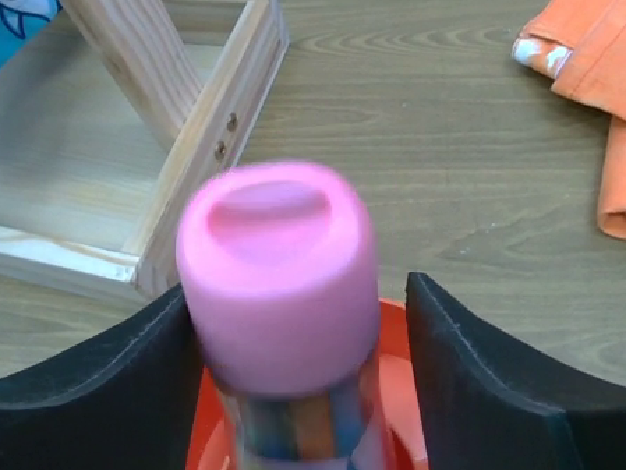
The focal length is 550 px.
Operator: Give the depth of point (137, 140) relative to the camera. [inches]
Robot: 16 in.
Operator: Distance of point (166, 307) from the lens in inches?
Robot: 5 in.
Operator: I need the actual distance from point (566, 279) to point (579, 116), not the on-screen one. [inches]
Robot: 5 in.
Operator: How far is point (452, 251) to point (166, 307) in inches?
Robot: 9 in.
Operator: Distance from camera: which is greater, point (506, 21) or point (566, 279)?
Robot: Point (506, 21).
Operator: Please compare point (287, 219) and point (452, 251) and say which is nearer to the camera.
Robot: Point (287, 219).
Operator: Check whether the distance from the camera to point (579, 116) exceeds 5.6 in. (yes/no)
Robot: Yes.
